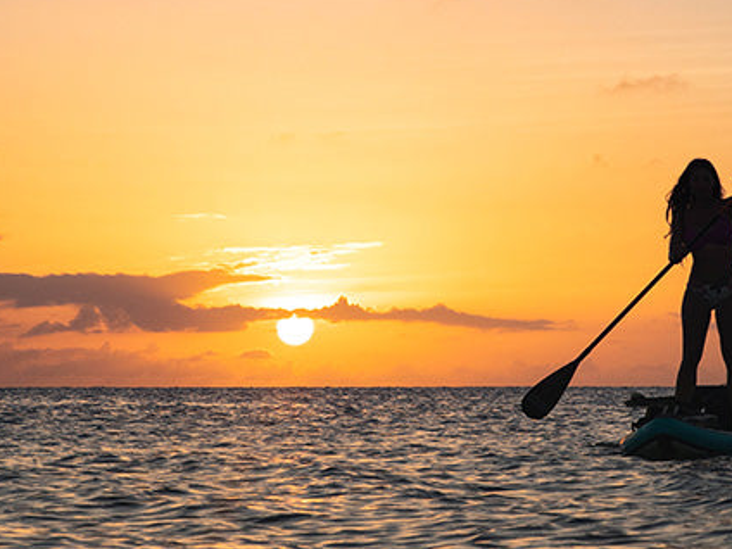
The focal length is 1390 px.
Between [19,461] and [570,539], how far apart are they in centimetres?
1642

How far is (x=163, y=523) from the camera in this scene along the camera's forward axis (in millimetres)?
15006

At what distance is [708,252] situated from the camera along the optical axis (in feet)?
64.0

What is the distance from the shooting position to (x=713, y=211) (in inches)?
763

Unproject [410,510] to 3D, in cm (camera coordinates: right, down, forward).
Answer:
(51, 267, 1587)

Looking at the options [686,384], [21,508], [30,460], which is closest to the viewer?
[21,508]

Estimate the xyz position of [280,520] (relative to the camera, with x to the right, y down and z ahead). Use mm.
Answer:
(-877, 2592, 14954)

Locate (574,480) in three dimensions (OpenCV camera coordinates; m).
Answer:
(2.84, 2.82, 18.87)

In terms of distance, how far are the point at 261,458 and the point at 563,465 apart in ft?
25.0

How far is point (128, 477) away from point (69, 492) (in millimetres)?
3289

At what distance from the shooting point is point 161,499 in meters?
18.1

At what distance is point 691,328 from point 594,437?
12757 mm

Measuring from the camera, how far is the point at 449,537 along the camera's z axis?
12935 mm

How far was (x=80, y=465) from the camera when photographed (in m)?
25.7

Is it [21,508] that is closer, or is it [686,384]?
[21,508]

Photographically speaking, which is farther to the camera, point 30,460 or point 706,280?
point 30,460

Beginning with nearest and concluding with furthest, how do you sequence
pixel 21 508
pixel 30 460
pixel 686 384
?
pixel 21 508, pixel 686 384, pixel 30 460

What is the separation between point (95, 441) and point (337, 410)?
4290 centimetres

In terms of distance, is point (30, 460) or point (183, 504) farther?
point (30, 460)

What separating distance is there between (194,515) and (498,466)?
26.3 feet

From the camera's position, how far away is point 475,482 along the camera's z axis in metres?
19.6

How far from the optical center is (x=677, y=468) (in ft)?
63.8

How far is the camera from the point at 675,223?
19841mm
